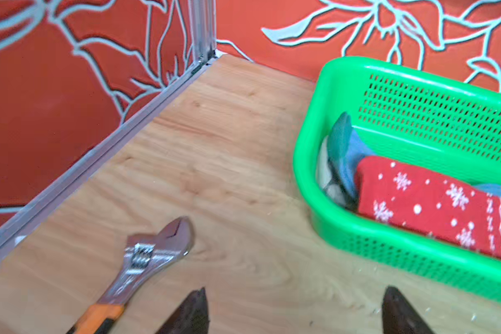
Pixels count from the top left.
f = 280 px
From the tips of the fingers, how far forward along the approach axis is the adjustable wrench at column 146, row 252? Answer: About 120 mm along the axis.
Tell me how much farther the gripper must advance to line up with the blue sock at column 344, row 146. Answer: Still 194 mm.
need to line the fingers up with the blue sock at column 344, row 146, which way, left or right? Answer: The answer is right.
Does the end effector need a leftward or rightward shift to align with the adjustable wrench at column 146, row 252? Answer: Left, no doubt.
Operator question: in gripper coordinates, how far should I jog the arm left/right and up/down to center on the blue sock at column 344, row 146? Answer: Go 56 mm right and 43 mm down.
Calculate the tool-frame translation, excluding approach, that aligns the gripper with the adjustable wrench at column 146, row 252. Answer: Move 129 mm left and 106 mm down.
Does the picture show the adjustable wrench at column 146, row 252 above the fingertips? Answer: Yes.
